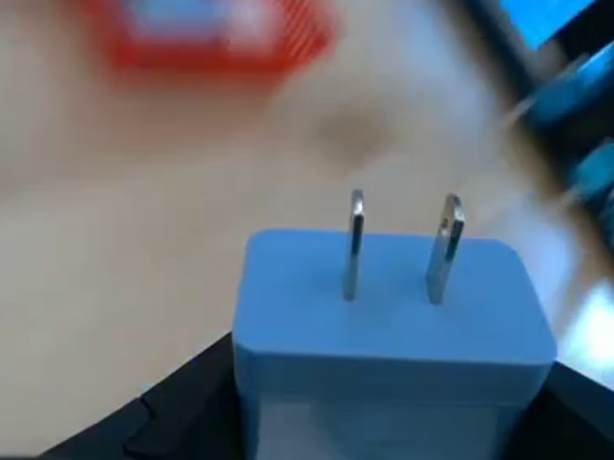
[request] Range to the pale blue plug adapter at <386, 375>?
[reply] 74 mm
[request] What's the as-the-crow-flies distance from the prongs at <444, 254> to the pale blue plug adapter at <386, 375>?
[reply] 19 mm
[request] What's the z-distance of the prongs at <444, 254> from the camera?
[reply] 78 mm
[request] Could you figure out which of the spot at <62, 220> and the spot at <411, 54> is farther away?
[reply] the spot at <411, 54>
